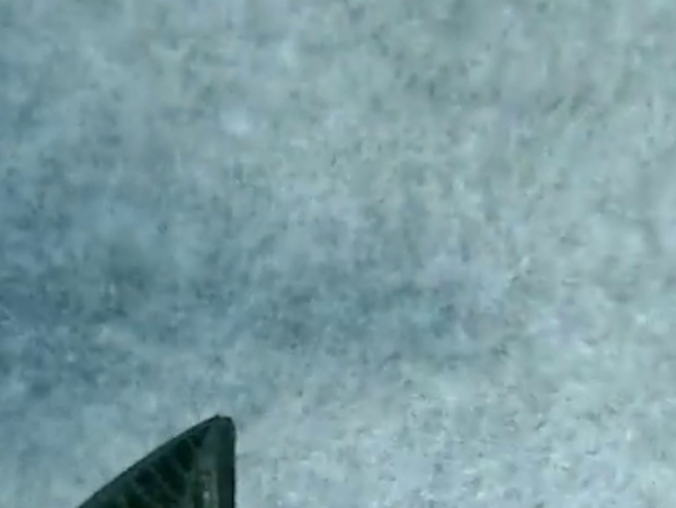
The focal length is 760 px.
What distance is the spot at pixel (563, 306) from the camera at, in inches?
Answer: I'd say 6.8 in.
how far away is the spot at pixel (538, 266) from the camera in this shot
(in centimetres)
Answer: Depth: 17.2 cm.
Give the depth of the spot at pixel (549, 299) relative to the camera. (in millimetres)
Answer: Close to 172 mm.
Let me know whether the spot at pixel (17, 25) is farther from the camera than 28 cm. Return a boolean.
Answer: False
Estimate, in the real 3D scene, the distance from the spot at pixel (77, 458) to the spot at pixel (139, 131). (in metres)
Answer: Estimated: 0.069 m.
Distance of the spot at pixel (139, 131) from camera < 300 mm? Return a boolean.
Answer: True
